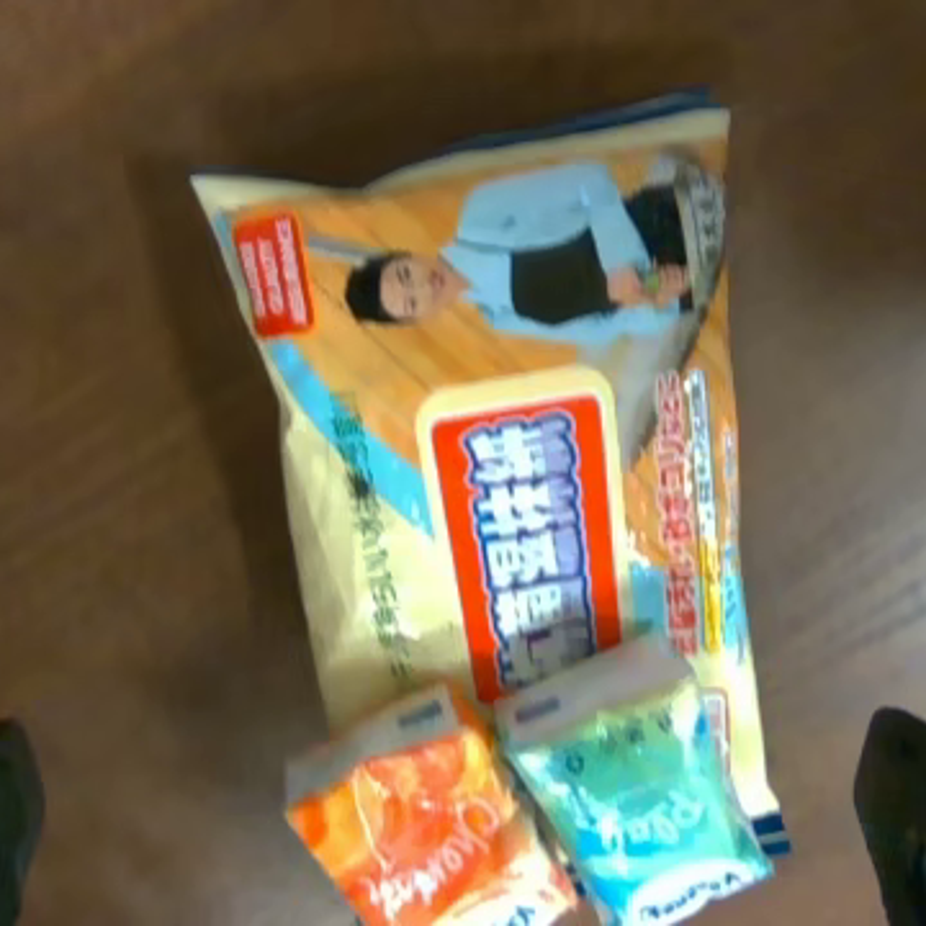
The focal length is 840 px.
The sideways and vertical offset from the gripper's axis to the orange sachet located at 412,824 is 10mm left and 105mm down.
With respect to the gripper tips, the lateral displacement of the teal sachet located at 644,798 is 48mm right.
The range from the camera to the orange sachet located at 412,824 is 214mm.
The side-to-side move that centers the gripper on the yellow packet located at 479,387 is 6mm right.
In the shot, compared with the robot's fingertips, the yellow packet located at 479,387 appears higher.
